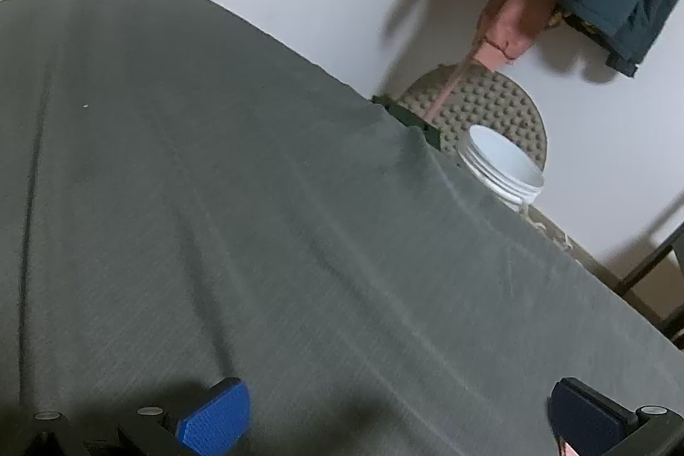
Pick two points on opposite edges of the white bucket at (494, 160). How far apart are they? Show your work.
Actual size: about 24.2 cm
Edge pixels: (465, 133), (536, 197)
Size in the image = sqrt((536 - 465)^2 + (197 - 133)^2) = 96 px
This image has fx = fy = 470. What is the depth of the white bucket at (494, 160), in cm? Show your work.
Depth = focal length * actual size / size in the image = 470 * 24.2 / 96 = 118.5 cm
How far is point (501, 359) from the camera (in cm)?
25.0
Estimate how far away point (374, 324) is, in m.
0.220
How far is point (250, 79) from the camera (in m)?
0.312
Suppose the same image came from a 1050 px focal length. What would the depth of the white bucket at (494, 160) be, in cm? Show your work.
Depth = focal length * actual size / size in the image = 1050 * 24.2 / 96 = 264.7 cm
